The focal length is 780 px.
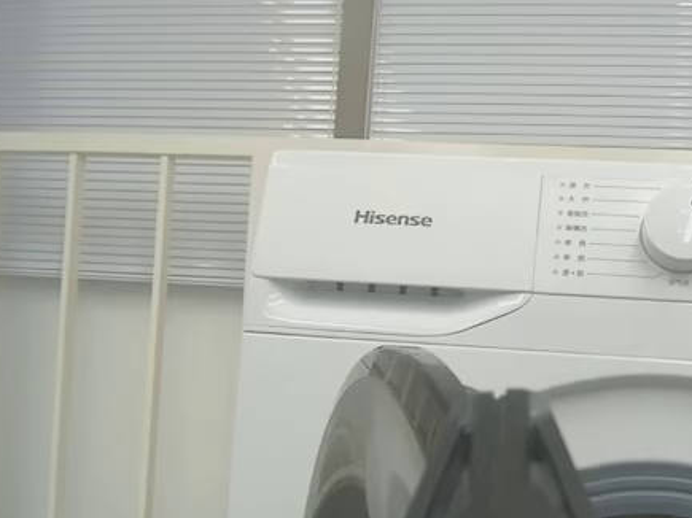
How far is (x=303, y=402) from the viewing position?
0.535m

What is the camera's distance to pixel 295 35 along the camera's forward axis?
163.9 cm

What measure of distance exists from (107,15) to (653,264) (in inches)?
60.49

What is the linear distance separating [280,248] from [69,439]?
1.119 meters

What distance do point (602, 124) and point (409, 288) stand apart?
1050 mm

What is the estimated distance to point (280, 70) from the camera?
1637 mm

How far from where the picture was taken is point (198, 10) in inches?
67.17

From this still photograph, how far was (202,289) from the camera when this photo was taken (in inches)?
58.00

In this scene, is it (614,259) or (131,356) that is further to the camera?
(131,356)

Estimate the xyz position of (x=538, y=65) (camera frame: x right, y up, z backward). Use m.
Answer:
(0.372, 0.370, -1.490)

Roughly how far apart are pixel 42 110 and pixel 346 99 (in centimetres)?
64.8

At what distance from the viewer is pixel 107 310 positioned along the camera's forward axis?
151.8 cm

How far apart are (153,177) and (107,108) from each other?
31.6 centimetres

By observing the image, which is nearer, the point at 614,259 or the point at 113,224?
the point at 614,259

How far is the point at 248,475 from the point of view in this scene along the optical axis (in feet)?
1.775

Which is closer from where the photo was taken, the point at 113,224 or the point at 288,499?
the point at 288,499

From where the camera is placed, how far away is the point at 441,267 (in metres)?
0.519

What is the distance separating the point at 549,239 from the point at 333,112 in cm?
113.8

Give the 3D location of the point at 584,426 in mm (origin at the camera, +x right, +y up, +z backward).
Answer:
(157, -112, -487)

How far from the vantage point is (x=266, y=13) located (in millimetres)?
1663

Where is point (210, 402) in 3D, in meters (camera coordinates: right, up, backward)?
(-0.237, -0.265, -1.443)
